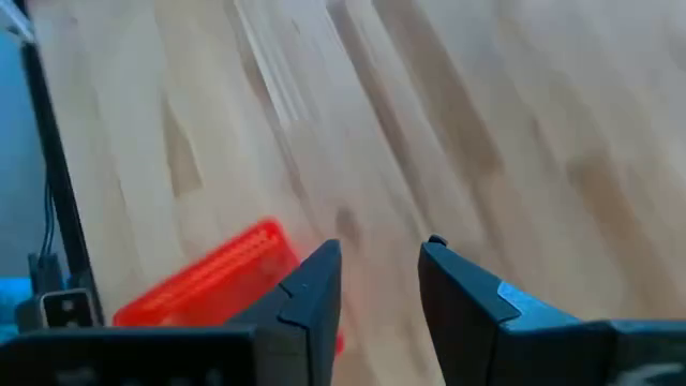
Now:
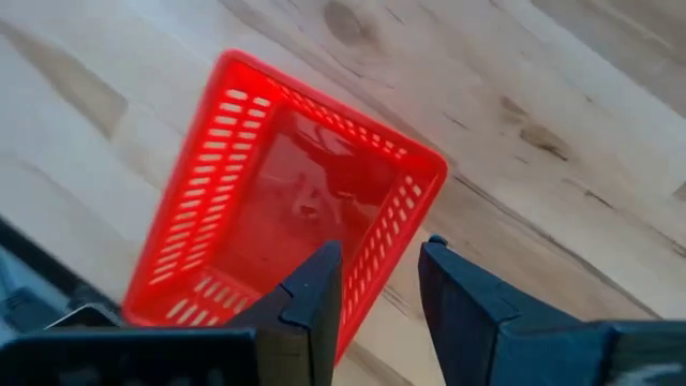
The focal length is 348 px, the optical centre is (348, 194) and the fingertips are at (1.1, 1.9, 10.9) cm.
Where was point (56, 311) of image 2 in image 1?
[61, 282]
